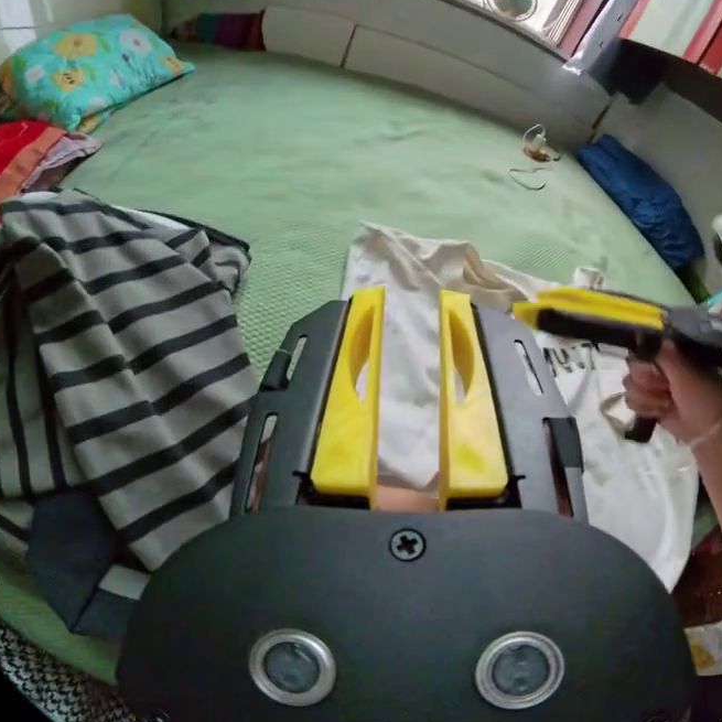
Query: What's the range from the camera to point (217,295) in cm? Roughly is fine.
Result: 28 cm.
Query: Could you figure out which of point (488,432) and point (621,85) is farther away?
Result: Point (621,85).
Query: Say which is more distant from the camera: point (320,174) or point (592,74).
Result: Point (592,74).
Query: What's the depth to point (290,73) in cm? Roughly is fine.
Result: 76 cm.
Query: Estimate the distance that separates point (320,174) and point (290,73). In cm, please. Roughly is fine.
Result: 73 cm.
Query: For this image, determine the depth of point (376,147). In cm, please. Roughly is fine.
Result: 60 cm.
